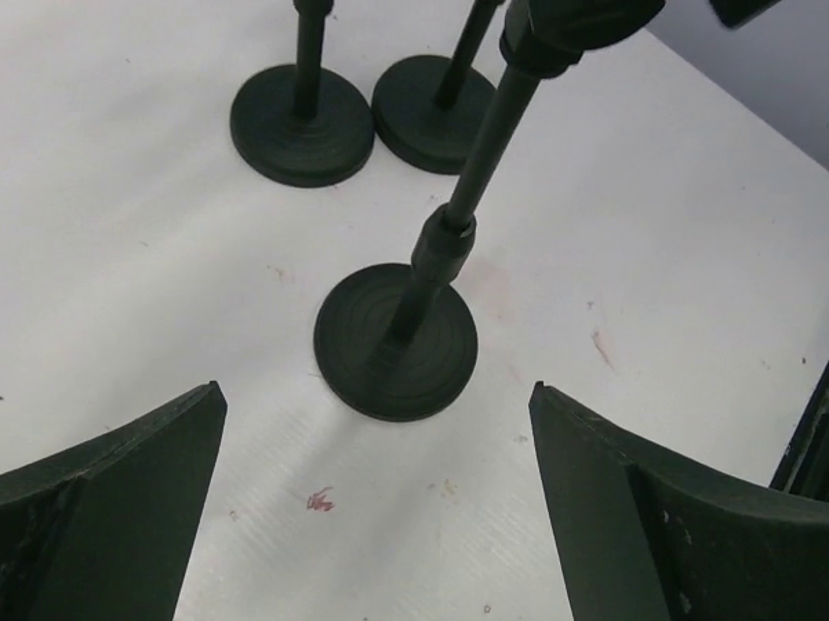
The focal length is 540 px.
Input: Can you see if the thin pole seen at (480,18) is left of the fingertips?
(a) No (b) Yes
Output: a
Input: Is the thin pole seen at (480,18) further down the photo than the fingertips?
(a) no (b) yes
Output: a
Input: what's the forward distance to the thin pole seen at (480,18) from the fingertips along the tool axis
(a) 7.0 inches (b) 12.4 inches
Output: b
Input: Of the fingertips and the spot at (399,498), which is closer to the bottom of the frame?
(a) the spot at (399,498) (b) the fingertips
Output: a
